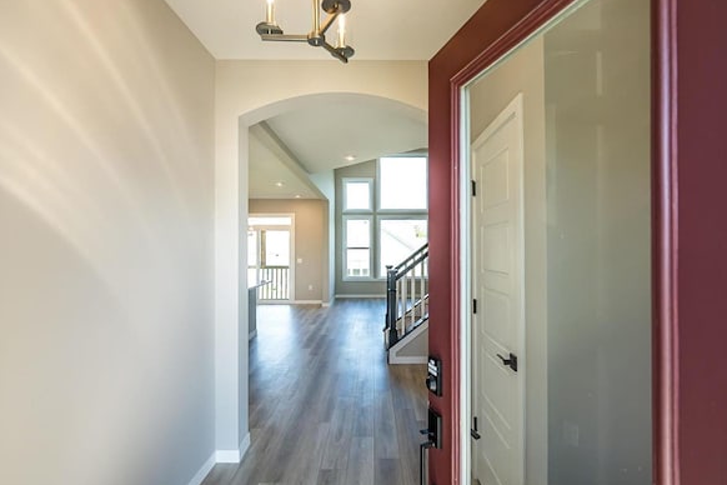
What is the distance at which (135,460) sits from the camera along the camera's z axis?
1.55 meters

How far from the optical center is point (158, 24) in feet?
5.51

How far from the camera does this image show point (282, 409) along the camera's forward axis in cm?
324

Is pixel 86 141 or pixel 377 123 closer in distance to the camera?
pixel 86 141

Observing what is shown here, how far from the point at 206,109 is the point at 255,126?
1088mm

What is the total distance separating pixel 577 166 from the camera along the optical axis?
4.78ft

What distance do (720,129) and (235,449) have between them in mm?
2796

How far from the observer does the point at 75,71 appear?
1.20 meters

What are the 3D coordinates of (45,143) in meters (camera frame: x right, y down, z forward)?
(-0.99, -0.31, 1.09)

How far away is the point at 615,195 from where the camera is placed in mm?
1264

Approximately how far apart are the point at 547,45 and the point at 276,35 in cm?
109

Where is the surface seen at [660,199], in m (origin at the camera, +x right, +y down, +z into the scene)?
(0.54, -0.08, 0.65)

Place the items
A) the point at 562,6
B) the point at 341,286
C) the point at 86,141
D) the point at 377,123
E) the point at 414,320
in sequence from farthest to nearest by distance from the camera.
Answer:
1. the point at 341,286
2. the point at 414,320
3. the point at 377,123
4. the point at 86,141
5. the point at 562,6

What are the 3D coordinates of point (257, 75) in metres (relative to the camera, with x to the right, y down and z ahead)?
(-0.71, -1.12, 2.35)

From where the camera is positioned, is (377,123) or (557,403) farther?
(377,123)

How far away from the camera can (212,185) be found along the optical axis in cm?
230

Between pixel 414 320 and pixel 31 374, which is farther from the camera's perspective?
pixel 414 320

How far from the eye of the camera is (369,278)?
9777 mm

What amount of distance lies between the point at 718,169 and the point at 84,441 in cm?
191

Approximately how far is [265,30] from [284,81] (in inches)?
42.9

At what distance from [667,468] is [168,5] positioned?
247cm

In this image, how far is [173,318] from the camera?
183 cm

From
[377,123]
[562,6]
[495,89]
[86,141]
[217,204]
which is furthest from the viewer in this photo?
[377,123]
